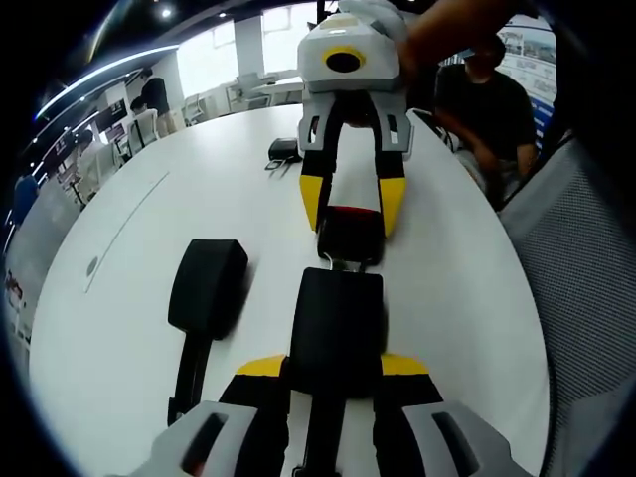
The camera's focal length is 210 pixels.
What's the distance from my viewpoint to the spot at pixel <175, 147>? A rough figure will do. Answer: Around 17 in
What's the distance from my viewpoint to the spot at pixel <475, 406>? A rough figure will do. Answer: Around 3 in
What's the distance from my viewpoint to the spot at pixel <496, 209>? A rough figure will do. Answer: Around 8 in
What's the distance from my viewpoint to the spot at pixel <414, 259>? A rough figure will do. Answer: Around 6 in
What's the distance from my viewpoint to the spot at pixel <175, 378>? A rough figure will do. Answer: Around 4 in
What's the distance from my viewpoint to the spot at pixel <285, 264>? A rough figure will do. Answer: Around 7 in
